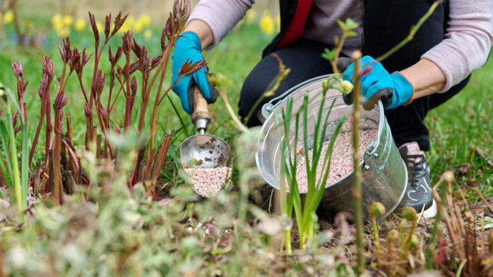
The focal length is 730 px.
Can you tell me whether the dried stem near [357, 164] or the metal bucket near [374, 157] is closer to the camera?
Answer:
It's the dried stem.
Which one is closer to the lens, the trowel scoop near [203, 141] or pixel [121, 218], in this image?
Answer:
Pixel [121, 218].
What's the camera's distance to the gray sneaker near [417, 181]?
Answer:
Maybe 1.62 m.
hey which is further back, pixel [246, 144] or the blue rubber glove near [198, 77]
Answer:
The blue rubber glove near [198, 77] is more distant.
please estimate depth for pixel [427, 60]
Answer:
It's roughly 1.56 m from the lens.
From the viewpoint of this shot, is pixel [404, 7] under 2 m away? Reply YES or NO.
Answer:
YES
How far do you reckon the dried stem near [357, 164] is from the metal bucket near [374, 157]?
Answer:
It's about 0.27 m.
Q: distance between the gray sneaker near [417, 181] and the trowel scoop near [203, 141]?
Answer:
Roughly 0.49 m in a straight line.
